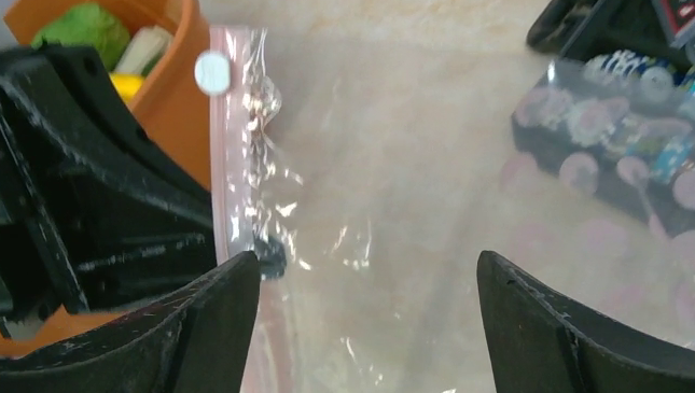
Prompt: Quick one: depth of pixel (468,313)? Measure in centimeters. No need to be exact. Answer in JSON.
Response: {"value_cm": 38}

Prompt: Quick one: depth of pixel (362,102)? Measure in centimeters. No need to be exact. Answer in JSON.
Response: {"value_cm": 50}

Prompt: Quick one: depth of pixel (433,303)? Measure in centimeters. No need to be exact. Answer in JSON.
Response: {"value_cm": 39}

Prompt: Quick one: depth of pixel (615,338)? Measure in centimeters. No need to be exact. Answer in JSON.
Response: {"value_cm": 8}

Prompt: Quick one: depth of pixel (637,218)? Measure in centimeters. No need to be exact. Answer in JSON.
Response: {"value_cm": 34}

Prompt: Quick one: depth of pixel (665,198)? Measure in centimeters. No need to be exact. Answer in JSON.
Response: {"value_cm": 30}

